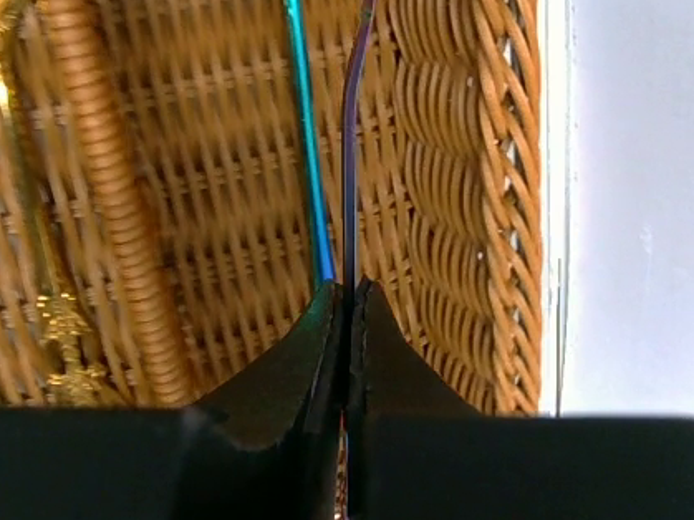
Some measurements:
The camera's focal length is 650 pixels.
### What's the z-distance of the spot at <293, 399> from the camera? Roughly is fine.
around 8 cm

### I want to know how far the spot at <380, 65> is from the camera. Roughly is fine.
around 20 cm

### Measure the straight-line distance from the spot at <380, 65> to the spot at <585, 197>. Roughly is fine.
around 14 cm

### Is the spot at <681, 169> more than 20 cm from where the picture was taken?
yes

### How far are the spot at <595, 280> and the spot at <173, 159> from each other? Roughly is fine.
around 21 cm

### Who's closer to the camera, the spot at <173, 159> or the spot at <585, 197>?
the spot at <173, 159>

